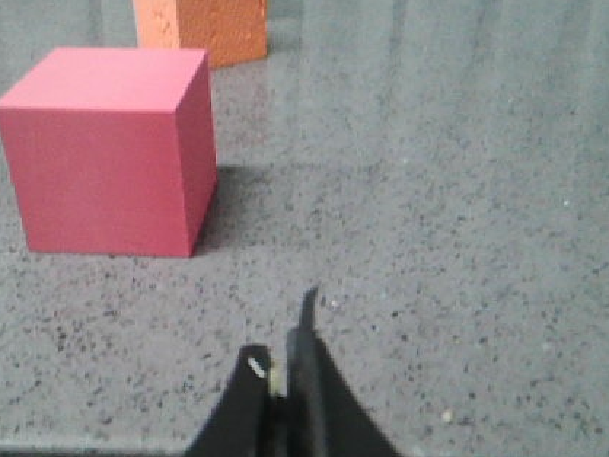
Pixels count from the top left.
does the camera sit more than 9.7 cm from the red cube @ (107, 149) Yes.
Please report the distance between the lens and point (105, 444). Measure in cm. Maybe 19.1 cm.
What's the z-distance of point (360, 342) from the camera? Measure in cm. The depth is 22.5 cm.
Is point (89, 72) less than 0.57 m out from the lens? Yes.
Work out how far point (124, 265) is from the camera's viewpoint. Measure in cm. Roughly 25.9 cm from the viewpoint.
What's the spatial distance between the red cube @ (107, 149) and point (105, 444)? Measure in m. I'd say 0.098 m.
